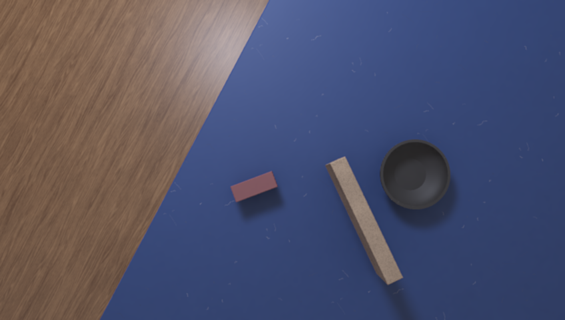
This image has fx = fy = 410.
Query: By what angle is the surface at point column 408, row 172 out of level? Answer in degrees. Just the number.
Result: 0
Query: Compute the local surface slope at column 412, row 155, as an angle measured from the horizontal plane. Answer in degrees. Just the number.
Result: 25
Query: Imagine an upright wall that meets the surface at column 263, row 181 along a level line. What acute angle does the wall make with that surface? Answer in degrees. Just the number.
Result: 90
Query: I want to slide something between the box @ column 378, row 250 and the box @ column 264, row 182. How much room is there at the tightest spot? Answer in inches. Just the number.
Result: 3.3
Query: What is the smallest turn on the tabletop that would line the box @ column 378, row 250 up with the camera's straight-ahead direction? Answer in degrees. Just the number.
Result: 25
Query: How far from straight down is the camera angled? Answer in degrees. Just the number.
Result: 3
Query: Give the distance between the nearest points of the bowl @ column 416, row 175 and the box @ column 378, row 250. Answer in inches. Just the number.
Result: 1.6
